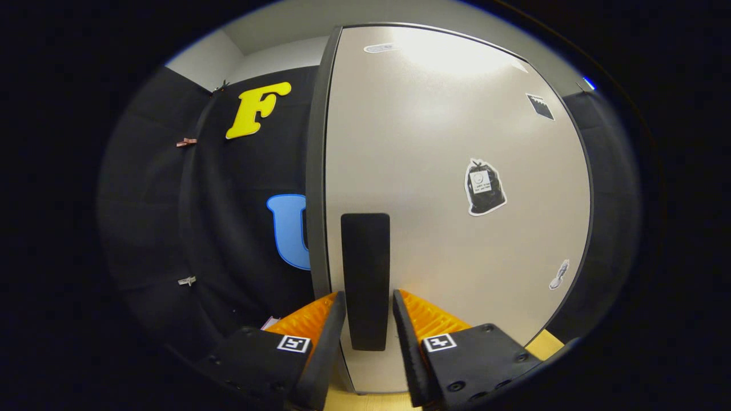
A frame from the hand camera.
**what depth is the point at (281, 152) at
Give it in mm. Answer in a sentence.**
The distance from the camera to the point at (281, 152) is 579 mm.

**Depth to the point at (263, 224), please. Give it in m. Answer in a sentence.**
Along the camera's viewing axis, the point at (263, 224) is 0.576 m out.

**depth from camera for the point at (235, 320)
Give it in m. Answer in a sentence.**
The distance between the lens and the point at (235, 320) is 0.481 m.

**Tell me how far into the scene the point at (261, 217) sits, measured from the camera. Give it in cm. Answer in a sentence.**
The point at (261, 217) has a depth from the camera of 57.5 cm.

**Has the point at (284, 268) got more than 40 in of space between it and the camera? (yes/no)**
no

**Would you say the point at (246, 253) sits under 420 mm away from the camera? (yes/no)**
no

